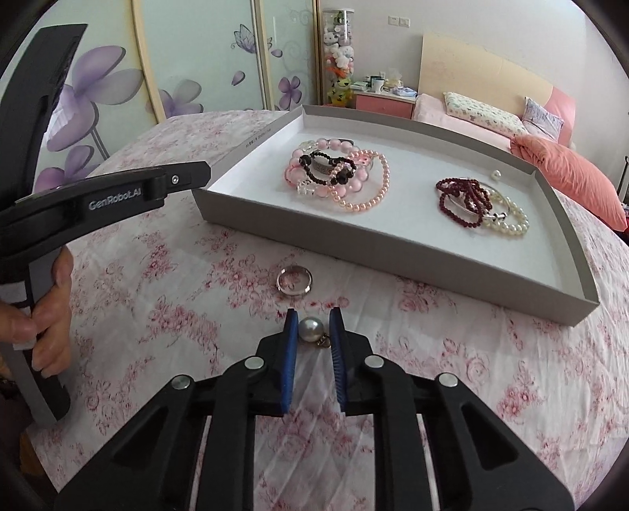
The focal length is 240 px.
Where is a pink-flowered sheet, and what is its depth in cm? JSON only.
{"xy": [173, 293], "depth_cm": 14.3}
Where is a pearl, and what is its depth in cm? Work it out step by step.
Pixel: (311, 330)
Edge pixels: (311, 316), (311, 342)
Apparent size = 342 - 316 = 26 px
True size ≈ 1.3 cm
Depth = focal length * true size / apparent size = 240 * 1.3 / 26 = 12.0 cm
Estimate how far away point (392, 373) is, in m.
0.069
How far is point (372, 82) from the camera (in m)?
1.489
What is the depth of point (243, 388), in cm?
6.4
